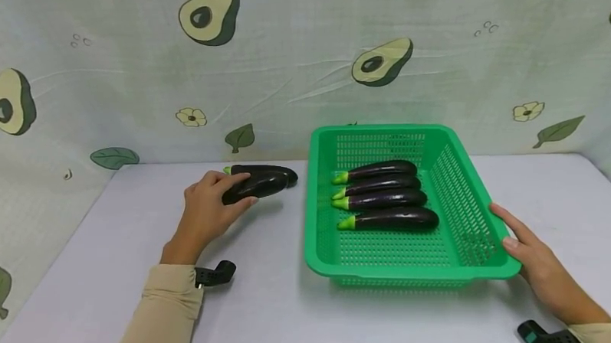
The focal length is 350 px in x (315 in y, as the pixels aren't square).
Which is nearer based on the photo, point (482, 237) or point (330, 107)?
point (482, 237)

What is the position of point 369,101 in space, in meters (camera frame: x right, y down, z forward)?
(0.116, -0.141, 0.626)

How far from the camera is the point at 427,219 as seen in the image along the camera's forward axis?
1.905 feet

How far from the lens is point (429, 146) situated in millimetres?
676

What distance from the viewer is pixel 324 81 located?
1.926ft

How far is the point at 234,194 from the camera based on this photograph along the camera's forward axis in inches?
22.41

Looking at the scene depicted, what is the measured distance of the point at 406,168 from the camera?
0.699 metres

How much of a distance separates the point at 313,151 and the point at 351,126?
0.385 feet

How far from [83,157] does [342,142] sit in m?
0.507

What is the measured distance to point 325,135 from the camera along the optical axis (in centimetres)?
66.8

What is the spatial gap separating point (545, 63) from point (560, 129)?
0.195m

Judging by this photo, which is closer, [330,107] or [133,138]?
[330,107]

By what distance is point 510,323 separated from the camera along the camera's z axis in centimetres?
48.0

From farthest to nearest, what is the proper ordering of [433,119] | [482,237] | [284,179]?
[433,119] → [284,179] → [482,237]

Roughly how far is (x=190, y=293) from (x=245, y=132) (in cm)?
35.3

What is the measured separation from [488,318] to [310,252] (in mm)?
267

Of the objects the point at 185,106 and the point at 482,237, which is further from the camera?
the point at 185,106

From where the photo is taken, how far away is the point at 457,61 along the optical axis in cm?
55.4

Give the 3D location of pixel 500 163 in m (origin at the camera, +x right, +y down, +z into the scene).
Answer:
(0.397, -0.018, 0.714)

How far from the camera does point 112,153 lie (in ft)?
2.424

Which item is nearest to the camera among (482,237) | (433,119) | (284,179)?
(482,237)

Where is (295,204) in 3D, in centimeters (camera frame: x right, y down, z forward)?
(-2.0, 6.9, 67.6)

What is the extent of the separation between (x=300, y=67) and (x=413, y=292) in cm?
42.3
